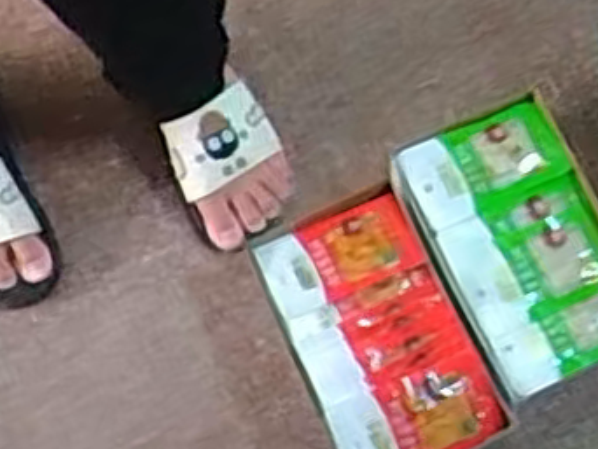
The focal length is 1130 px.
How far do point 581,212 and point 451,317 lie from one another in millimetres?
147

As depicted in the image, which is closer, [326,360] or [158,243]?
[326,360]

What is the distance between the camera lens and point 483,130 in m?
0.93

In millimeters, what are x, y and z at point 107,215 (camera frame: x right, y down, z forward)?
(-168, -7, 1006)

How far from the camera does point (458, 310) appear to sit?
2.913 feet

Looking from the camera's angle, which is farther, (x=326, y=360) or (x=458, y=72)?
(x=458, y=72)

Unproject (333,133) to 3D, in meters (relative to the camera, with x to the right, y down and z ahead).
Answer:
(0.030, -0.080, 0.998)

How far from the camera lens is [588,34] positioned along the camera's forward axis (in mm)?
1022

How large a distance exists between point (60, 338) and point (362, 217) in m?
0.28

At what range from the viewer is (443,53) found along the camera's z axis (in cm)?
102.5

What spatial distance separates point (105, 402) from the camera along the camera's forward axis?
97.6cm

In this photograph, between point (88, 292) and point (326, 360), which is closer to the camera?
point (326, 360)

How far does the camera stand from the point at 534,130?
3.096ft

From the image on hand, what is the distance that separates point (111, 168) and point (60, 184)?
0.05 metres

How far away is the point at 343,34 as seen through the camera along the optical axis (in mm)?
1022

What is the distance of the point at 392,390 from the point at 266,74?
33.5 cm

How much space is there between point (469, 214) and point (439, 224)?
2.5cm

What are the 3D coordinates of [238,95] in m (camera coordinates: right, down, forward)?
(-0.051, -0.109, 0.966)

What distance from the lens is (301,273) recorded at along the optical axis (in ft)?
2.95

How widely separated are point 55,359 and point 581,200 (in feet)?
1.53

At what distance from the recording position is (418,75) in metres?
1.01
